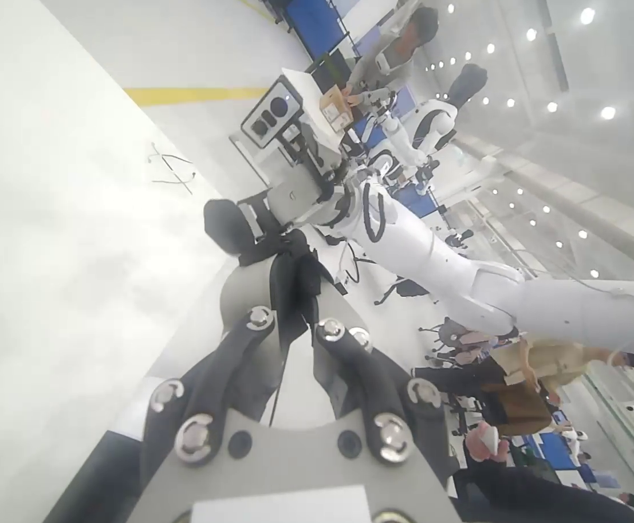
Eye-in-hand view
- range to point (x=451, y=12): 18 ft.
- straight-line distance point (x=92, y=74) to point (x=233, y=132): 6 ft.
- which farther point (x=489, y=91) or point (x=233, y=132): Point (x=489, y=91).
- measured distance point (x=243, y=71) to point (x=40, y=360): 11 ft.
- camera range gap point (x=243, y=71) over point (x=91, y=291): 8 ft.
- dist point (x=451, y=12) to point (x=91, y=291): 26 ft.
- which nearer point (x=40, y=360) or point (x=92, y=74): Point (x=40, y=360).
